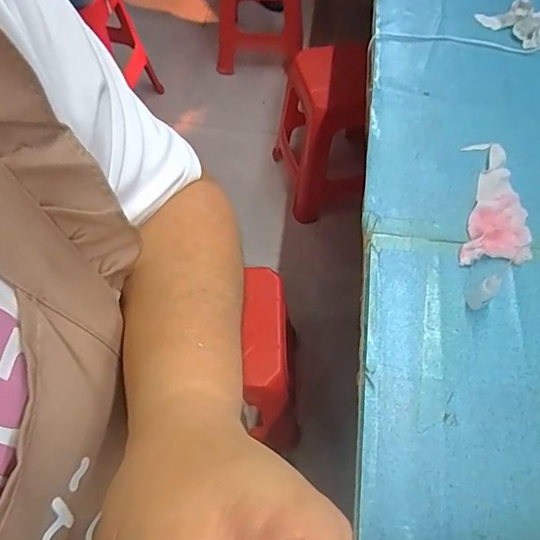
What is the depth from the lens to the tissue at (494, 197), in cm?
71.7
